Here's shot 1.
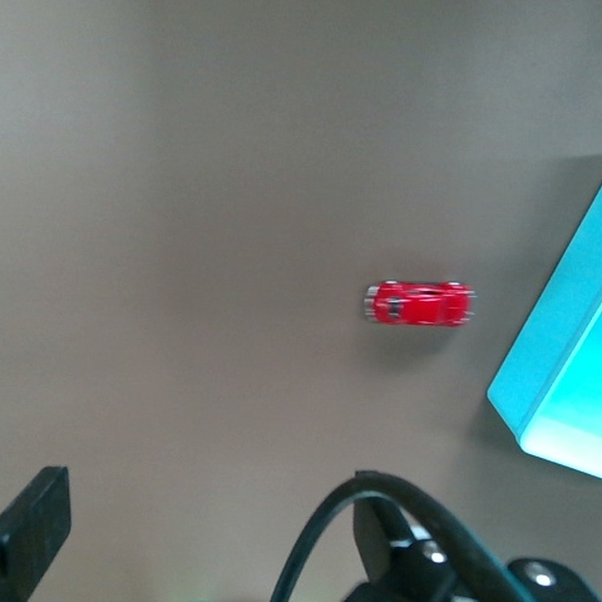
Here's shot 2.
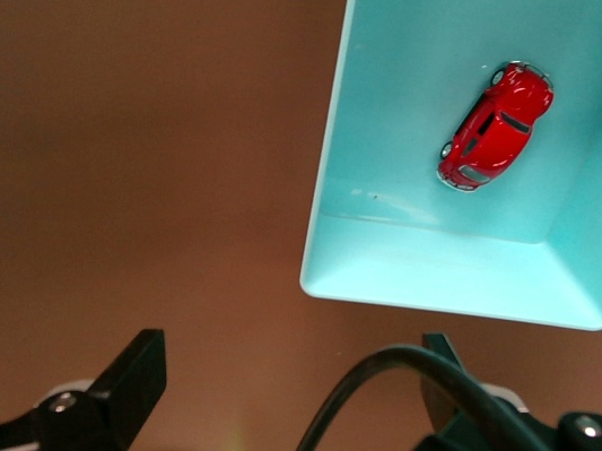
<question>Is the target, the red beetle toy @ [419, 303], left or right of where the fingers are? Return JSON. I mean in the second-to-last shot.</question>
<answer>{"estimate": "right"}</answer>
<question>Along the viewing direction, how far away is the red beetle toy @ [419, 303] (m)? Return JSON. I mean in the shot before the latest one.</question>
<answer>{"estimate_m": 0.491}</answer>
